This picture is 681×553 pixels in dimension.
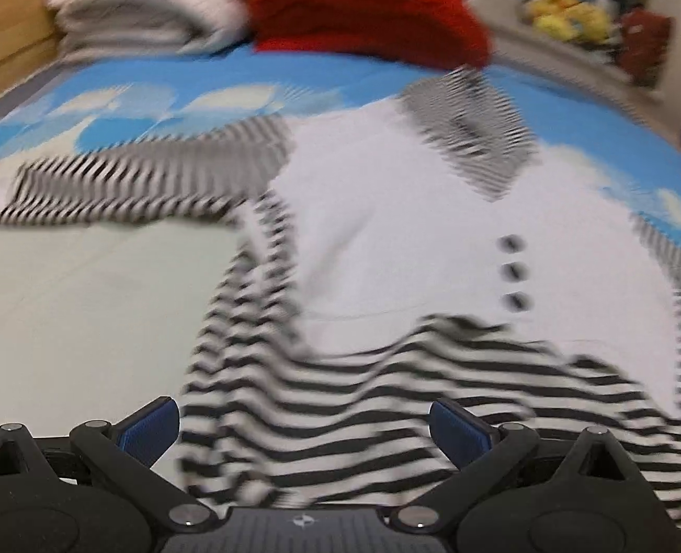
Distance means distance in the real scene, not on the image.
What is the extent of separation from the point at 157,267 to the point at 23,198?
0.741ft

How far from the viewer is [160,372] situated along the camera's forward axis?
0.21 metres

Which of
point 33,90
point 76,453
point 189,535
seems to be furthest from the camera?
point 33,90

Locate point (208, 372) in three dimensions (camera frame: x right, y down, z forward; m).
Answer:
(-0.076, 0.055, 0.211)

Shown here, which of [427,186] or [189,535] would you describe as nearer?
[189,535]

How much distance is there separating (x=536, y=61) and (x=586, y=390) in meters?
1.42

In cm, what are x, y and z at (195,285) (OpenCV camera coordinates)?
(-10.1, 0.6, 25.9)

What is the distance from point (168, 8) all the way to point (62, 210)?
0.68 metres

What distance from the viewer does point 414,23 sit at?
735 mm

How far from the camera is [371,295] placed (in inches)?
10.85

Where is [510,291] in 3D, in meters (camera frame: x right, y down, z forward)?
(0.143, 0.011, 0.304)

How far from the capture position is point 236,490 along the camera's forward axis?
16.6 cm

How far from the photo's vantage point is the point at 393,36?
0.77 metres

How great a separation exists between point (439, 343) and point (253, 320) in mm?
122

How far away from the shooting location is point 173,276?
0.26 meters

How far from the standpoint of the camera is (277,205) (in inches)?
13.42

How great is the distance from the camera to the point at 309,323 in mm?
249

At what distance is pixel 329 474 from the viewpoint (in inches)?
7.02

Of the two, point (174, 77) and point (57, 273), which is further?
point (174, 77)

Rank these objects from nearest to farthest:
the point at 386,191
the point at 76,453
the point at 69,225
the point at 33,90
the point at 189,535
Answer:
the point at 189,535, the point at 76,453, the point at 69,225, the point at 386,191, the point at 33,90

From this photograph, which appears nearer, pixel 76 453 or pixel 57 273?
pixel 76 453

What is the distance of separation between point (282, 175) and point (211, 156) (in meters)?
0.09

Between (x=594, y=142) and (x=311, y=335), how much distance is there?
34.33 inches
